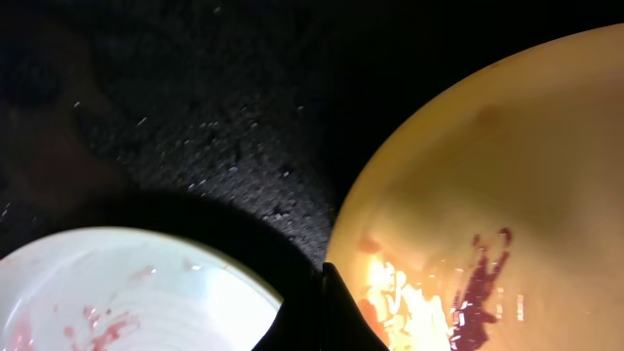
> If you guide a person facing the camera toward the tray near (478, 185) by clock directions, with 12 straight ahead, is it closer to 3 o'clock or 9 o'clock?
9 o'clock
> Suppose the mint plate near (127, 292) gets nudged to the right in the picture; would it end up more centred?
yes
